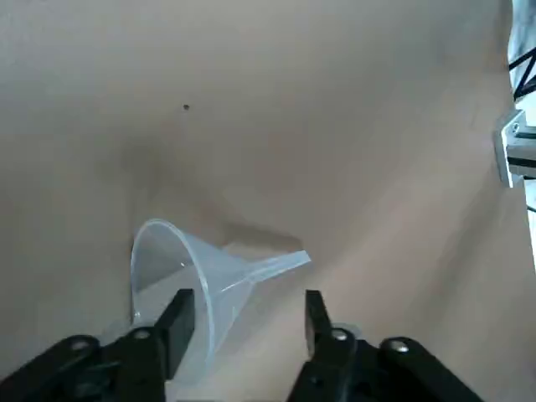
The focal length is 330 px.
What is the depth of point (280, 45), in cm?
21.8
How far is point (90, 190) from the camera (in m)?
0.186
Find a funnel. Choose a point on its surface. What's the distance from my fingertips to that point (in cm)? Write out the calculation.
Where the fingertips would meet: at (252, 311), depth ~ 15.6 cm
Funnel: at (170, 261), depth ~ 21.8 cm
Ahead = object depth - fingertip depth = 21.8 - 15.6 = 6.2 cm
Right of the fingertips ~ -5.8 cm
Down from the fingertips ~ -1.3 cm
Total distance = sqrt(ahead**2 + right**2 + down**2) = sqrt(6.2**2 + (-5.8)**2 + (-1.3)**2) = 8.6 cm
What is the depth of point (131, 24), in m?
0.175
